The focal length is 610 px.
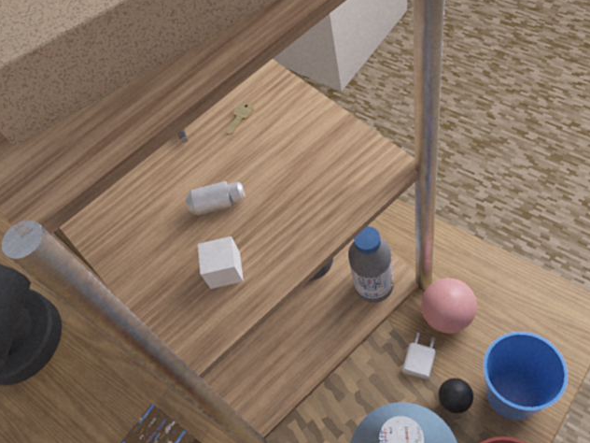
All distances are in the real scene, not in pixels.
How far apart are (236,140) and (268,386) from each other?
0.316 m

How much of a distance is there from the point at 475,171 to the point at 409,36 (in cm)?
60.0

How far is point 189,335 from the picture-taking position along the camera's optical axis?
537 mm

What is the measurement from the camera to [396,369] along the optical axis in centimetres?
75.7

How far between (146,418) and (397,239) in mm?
401

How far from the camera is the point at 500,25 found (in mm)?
2080

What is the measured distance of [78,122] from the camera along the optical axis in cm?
33.1

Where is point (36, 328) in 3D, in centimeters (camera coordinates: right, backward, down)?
(-35.2, -83.7, 14.6)

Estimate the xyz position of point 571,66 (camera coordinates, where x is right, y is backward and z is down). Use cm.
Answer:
(87.4, -194.2, -48.8)

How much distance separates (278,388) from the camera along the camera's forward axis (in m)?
0.761

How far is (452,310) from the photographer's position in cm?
72.2

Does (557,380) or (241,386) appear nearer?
(557,380)

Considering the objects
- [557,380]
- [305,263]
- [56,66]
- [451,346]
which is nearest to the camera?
[56,66]

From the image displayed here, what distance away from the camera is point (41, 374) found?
0.840 m

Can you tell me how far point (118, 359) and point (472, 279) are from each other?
0.485m

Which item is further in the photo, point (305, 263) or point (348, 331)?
point (348, 331)

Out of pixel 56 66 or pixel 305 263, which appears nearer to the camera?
pixel 56 66

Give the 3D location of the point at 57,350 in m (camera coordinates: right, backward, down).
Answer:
(-0.330, -0.853, 0.180)

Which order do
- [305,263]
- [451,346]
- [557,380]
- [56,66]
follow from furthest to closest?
[451,346], [557,380], [305,263], [56,66]

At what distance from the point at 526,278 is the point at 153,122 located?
0.611 meters

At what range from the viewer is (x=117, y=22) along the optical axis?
1.015ft

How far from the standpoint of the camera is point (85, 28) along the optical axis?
30.3 cm

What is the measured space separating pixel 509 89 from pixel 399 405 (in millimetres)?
1655
